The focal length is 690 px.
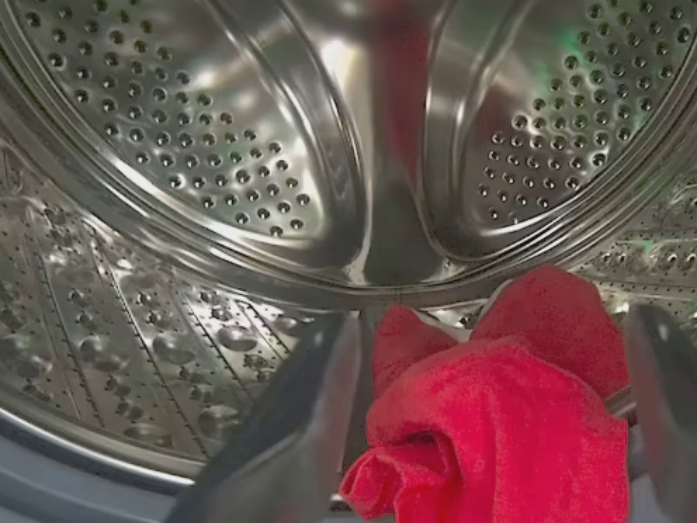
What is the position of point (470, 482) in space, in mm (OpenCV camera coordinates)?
(39, 71, 214)

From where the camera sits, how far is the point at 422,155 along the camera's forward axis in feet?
1.63

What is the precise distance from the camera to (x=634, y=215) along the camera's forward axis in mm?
459

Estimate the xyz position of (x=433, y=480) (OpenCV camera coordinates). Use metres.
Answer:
(0.028, 0.072, 0.222)

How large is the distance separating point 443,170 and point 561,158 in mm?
86

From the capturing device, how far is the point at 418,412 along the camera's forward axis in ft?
0.77

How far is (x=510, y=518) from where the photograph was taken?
0.628 feet

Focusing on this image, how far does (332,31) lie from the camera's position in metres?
0.47

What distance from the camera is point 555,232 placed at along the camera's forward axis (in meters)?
0.49

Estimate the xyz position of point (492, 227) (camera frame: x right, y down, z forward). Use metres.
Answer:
(0.110, -0.025, 0.510)

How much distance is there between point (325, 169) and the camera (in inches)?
20.36

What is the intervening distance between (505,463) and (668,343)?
12.5 centimetres

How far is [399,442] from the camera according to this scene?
0.24 meters

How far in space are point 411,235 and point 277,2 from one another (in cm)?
19.0

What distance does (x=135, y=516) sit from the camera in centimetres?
25.2

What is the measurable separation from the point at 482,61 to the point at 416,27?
4.8 cm
